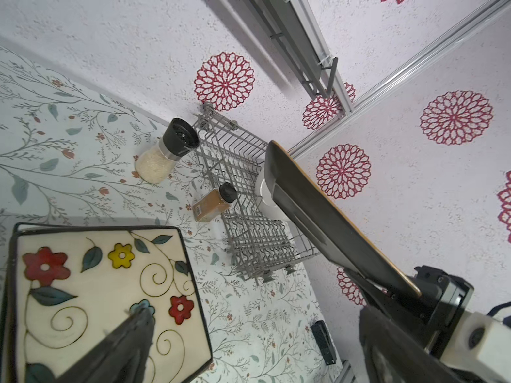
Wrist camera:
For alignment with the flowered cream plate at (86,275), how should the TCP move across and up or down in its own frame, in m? It's 0.209 m left and 0.118 m down.
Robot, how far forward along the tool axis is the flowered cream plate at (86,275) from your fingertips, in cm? 14.1 cm in the pointing direction.
